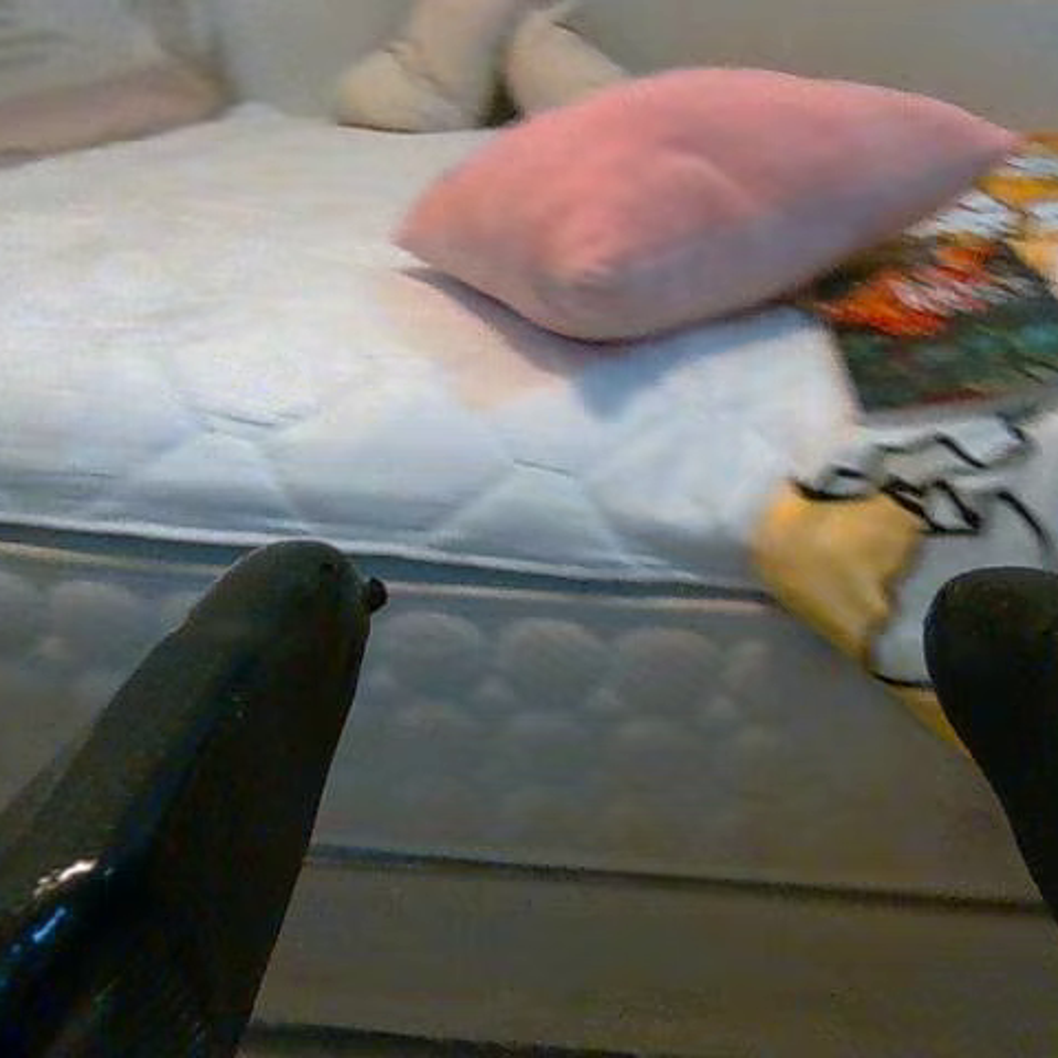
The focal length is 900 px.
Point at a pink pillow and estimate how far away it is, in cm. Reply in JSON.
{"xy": [675, 199], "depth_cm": 50.6}
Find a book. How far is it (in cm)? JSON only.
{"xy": [948, 329], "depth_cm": 54.3}
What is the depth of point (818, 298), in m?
0.61
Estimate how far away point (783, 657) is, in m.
0.49
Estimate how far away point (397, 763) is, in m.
0.54
